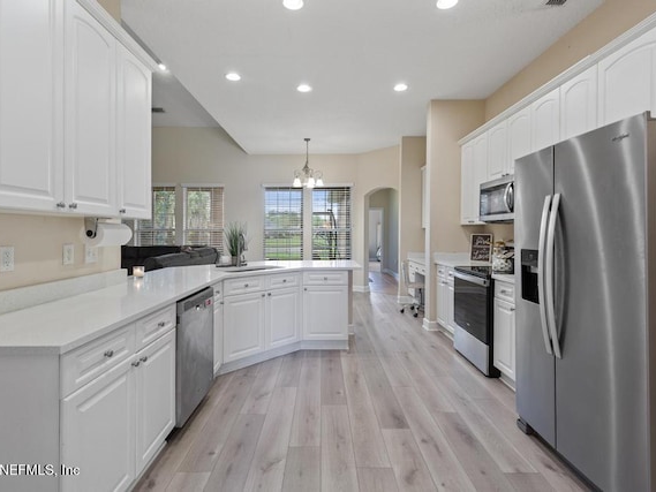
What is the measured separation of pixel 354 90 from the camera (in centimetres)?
424

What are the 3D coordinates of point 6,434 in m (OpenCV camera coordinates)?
(-1.07, 0.63, 1.11)

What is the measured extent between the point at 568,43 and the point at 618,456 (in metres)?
3.25

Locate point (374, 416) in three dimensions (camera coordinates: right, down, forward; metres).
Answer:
(0.32, 1.20, 2.40)

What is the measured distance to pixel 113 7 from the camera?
2.43 m

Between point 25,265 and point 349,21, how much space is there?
2.84 meters

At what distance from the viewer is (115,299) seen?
189 cm

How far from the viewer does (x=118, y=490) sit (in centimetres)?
143

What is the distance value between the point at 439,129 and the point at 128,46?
3658 millimetres

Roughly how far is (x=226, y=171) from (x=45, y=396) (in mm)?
7001

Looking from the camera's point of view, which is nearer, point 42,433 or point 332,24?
point 42,433

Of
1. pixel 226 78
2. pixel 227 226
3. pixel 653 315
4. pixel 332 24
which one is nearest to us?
pixel 653 315

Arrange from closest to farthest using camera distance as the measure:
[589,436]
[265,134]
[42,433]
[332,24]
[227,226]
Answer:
[42,433] → [589,436] → [332,24] → [265,134] → [227,226]

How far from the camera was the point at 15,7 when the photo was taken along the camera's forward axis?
4.23 ft

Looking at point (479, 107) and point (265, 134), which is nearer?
point (479, 107)

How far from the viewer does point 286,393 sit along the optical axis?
107 inches

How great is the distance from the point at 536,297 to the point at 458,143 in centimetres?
289

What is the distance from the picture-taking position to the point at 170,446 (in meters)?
2.01

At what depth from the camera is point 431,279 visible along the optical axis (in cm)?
452

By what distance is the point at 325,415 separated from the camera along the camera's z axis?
2.40m

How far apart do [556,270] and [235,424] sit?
216 cm

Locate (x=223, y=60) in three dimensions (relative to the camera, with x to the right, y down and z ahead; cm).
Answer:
(-108, -191, 347)

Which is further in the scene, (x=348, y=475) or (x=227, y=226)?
(x=227, y=226)
